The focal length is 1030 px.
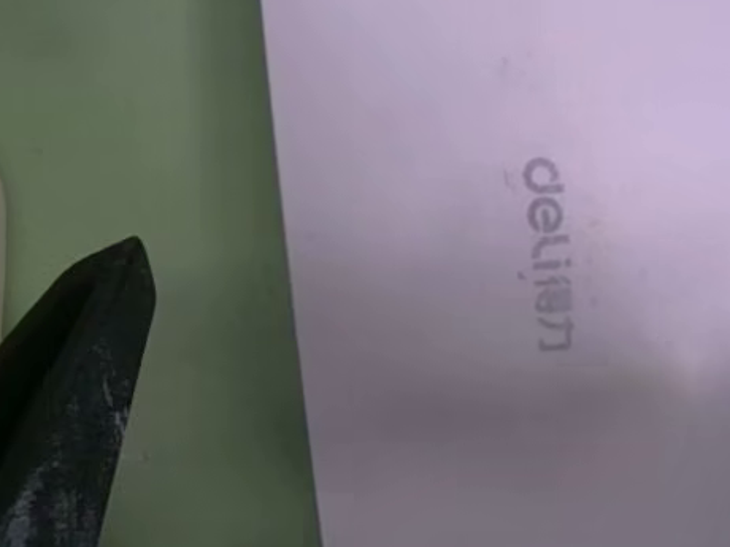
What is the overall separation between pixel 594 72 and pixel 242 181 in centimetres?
5.8

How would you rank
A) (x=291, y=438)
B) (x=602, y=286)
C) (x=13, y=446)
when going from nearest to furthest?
(x=13, y=446), (x=602, y=286), (x=291, y=438)

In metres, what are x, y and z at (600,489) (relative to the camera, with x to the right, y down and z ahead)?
(0.028, 0.026, 0.119)

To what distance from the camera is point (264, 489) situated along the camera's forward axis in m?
0.15

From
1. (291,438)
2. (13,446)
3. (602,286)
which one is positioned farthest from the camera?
(291,438)

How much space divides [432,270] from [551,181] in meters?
0.02

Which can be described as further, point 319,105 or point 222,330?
point 222,330

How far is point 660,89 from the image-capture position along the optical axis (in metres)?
0.12

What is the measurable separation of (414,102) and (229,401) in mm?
57

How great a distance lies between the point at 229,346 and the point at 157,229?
20 mm

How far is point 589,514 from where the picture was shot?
119mm

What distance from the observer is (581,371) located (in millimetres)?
118

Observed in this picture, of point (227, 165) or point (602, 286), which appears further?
point (227, 165)

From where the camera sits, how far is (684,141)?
119 millimetres

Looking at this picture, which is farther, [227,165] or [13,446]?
[227,165]

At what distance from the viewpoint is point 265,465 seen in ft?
0.50

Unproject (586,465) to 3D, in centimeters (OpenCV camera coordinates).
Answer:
(2.6, 2.3, 11.9)

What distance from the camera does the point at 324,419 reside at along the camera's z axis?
0.12m

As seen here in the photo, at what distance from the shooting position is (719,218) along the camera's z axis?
0.12 metres

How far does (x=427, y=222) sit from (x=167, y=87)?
2.17 inches

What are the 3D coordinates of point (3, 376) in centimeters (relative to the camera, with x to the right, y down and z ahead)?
(-3.3, 1.0, 9.7)

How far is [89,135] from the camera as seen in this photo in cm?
15.5

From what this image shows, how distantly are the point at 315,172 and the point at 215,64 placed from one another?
0.137 ft
